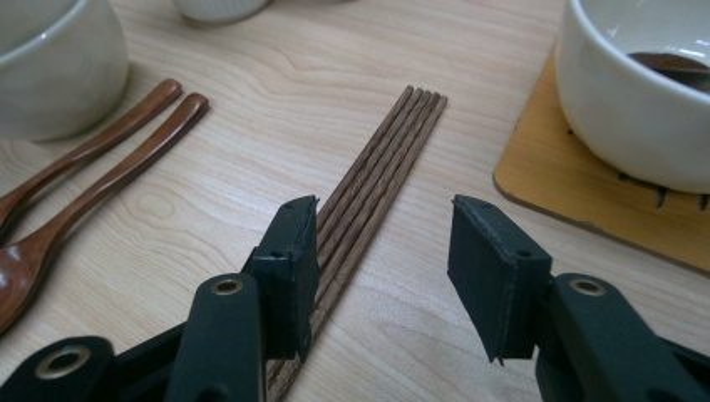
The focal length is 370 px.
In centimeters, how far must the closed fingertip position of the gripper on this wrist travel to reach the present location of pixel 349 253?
5.3

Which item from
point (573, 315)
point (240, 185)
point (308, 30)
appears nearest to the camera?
point (573, 315)

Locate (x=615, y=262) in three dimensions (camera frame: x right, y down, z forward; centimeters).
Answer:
(10.8, 2.5, 14.9)

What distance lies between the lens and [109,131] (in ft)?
0.708

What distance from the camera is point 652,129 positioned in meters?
0.119

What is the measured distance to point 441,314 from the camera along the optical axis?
0.147 metres

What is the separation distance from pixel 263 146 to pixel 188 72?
94mm

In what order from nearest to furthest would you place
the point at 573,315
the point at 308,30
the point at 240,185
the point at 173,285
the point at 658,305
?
the point at 573,315 < the point at 658,305 < the point at 173,285 < the point at 240,185 < the point at 308,30

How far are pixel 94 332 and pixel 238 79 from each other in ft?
0.531

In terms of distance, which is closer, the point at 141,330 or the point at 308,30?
the point at 141,330

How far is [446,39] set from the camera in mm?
233

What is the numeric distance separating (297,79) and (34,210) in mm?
164

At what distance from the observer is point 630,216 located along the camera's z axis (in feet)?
0.507

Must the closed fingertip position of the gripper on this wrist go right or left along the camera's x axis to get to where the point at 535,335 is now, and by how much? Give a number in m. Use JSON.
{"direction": "right", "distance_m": 0.029}

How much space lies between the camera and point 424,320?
146 millimetres

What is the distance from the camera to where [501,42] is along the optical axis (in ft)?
0.737

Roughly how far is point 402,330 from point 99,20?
0.731 ft

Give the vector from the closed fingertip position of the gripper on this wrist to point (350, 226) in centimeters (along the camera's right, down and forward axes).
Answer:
(-1.0, 0.5, 5.5)

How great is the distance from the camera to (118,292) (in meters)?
0.168

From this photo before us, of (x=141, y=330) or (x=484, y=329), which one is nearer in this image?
(x=484, y=329)

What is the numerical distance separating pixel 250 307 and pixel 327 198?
0.119 metres

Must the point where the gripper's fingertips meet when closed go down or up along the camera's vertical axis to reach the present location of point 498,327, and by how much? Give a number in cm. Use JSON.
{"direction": "down", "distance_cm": 2.0}

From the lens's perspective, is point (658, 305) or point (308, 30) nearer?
point (658, 305)

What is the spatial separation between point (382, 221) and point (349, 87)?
93 mm

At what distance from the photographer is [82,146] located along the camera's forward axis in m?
0.209

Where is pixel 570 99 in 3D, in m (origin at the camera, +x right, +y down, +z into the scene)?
(0.088, -0.041, 0.147)

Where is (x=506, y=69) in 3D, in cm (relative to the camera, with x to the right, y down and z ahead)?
(9.0, -7.7, 21.3)
